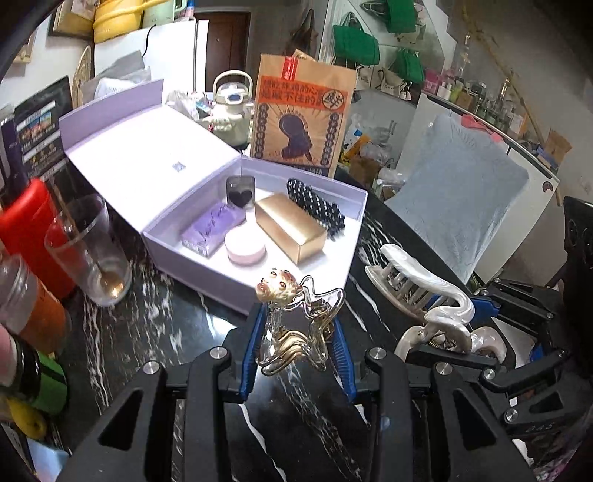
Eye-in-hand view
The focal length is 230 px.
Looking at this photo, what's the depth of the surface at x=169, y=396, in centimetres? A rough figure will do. ~6 centimetres
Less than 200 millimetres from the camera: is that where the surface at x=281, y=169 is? no
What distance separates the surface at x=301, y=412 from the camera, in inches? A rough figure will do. ~7 inches
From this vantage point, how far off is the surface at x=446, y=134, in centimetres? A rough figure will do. ~64 centimetres
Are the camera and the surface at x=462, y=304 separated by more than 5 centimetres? yes
